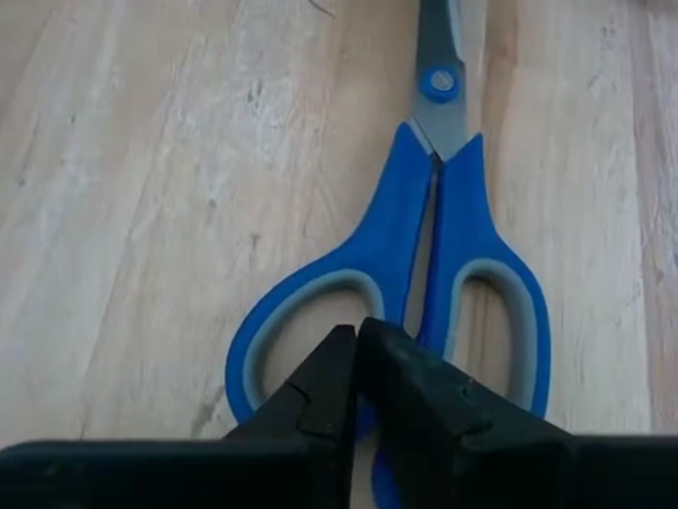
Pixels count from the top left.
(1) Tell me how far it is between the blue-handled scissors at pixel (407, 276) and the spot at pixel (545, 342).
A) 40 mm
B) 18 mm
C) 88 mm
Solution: A)
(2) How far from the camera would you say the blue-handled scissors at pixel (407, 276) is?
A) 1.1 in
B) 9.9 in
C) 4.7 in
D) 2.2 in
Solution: C)
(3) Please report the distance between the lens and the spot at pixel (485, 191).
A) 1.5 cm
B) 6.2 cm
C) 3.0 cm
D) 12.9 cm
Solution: D)
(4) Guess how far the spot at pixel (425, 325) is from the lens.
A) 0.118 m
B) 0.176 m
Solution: A)
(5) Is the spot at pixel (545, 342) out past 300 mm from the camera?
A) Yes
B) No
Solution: B)
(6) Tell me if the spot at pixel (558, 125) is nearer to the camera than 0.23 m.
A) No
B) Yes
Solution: B)
